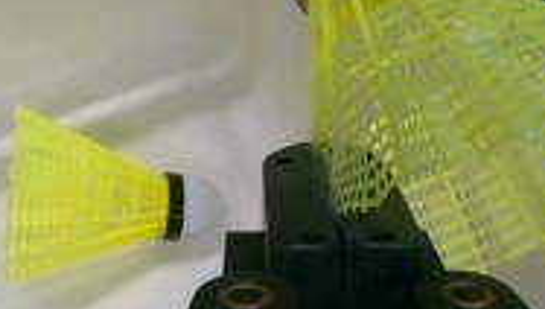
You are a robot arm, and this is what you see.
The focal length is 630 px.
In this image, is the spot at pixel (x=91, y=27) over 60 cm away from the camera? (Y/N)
N.
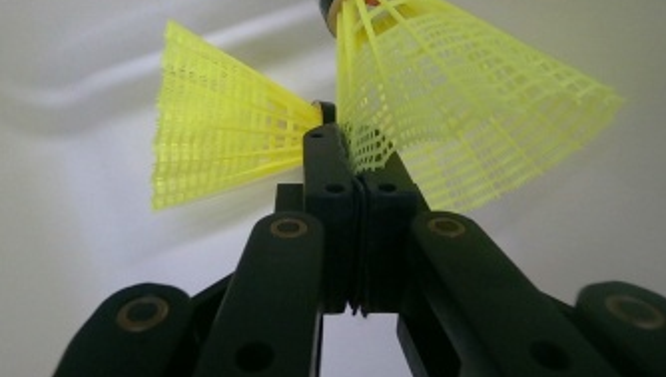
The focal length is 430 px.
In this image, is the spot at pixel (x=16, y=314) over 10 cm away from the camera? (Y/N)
Y.
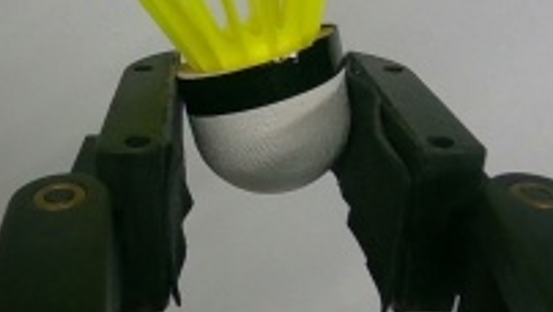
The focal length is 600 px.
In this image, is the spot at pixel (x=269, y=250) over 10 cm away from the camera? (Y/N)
Y.
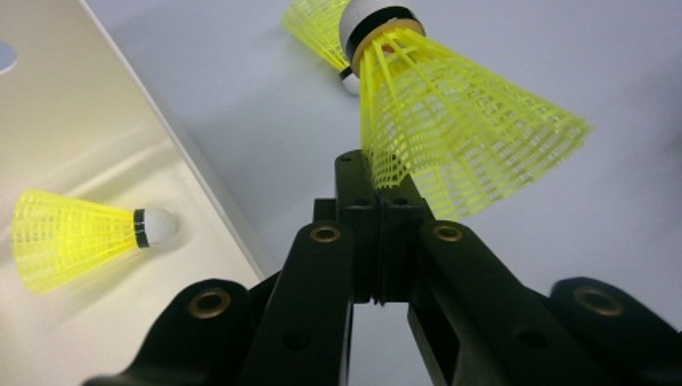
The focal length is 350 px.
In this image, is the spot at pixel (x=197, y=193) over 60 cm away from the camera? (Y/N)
N.
